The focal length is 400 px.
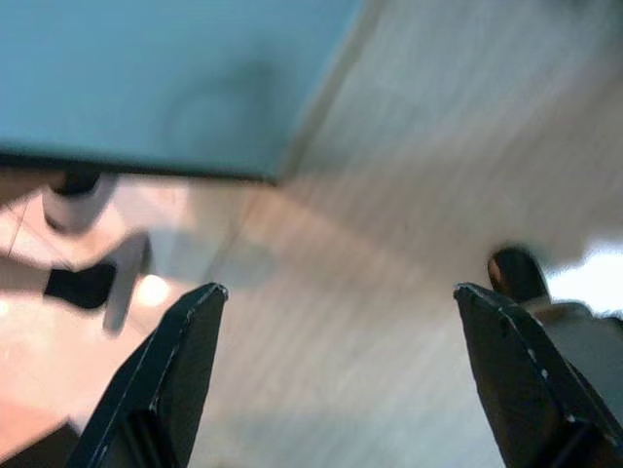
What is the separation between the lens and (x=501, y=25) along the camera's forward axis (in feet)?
1.955

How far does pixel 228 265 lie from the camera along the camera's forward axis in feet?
2.639

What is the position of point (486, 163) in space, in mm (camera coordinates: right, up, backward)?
(263, 108, -612)

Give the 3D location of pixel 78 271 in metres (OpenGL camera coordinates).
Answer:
(-0.452, -0.073, -0.748)

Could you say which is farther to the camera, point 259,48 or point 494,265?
point 494,265

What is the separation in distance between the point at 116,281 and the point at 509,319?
79.9 centimetres

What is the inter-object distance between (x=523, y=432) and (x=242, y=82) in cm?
45.0

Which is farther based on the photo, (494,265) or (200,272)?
(200,272)

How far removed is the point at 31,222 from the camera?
963 millimetres

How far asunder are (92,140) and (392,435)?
2.228 feet

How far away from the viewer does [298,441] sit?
0.801 meters

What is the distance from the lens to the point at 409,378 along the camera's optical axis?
695 millimetres

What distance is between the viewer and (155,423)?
2.68 inches

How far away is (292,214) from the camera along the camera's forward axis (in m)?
0.733

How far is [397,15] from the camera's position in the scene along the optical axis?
655mm

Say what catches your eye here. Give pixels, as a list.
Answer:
- blue wall (166, 79)
